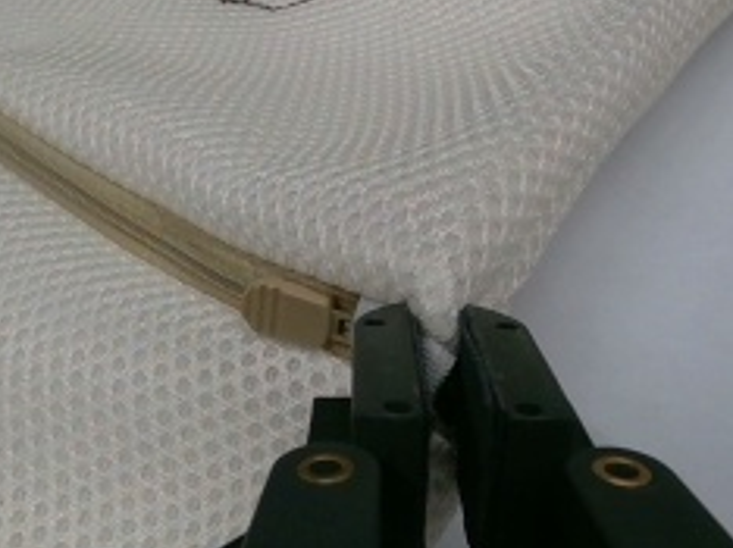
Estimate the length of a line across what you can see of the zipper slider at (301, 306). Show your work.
Actual size ≈ 1.0 cm
Edge pixels: (292, 343), (307, 285)
Size in pixels = √((307 - 292)² + (343 - 285)²) = 60 px
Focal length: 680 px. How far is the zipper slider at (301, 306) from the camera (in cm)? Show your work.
Distance = focal length × actual size / size in pixels = 680 × 1.0 / 60 = 11.3 cm
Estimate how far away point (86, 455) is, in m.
0.117
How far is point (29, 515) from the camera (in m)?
0.114
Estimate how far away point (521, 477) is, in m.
0.076
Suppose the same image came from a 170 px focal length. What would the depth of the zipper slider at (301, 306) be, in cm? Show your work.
Distance = focal length × actual size / size in pixels = 170 × 1.0 / 60 = 2.8 cm
